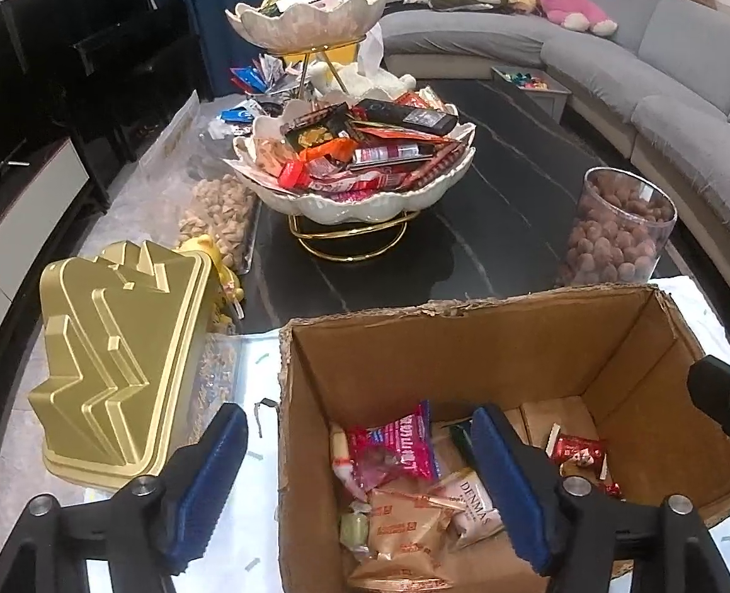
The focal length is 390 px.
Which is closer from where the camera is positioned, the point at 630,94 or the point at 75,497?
the point at 75,497

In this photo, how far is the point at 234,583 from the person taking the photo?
0.23 m

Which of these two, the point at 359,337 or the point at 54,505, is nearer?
the point at 54,505

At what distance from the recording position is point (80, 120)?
1.15 m

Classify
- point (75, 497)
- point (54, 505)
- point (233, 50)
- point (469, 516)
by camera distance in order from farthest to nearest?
point (233, 50)
point (75, 497)
point (469, 516)
point (54, 505)

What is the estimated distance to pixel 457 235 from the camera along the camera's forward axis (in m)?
0.47

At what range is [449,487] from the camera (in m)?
0.25

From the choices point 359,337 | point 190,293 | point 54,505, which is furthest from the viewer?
point 190,293

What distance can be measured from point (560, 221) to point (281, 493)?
485 mm

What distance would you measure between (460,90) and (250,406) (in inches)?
32.29

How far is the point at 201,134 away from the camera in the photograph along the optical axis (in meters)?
0.45

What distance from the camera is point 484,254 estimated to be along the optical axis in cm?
44.0

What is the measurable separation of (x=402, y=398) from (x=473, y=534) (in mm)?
112

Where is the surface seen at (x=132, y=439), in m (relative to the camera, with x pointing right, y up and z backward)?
(-0.143, -0.087, -0.196)

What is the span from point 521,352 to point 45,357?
129.7 cm

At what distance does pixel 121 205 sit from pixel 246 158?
1364 millimetres

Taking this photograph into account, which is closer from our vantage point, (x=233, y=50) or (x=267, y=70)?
(x=267, y=70)

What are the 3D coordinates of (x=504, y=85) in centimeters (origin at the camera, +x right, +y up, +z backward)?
(35.5, 53.9, -83.4)

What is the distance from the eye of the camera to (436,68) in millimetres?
1539

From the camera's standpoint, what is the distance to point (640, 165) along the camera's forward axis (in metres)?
1.01

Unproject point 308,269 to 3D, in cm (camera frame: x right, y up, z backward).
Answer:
(-6.6, 3.2, -44.6)

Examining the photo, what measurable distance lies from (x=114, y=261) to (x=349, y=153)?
0.25 meters

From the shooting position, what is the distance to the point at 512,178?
54.5 cm
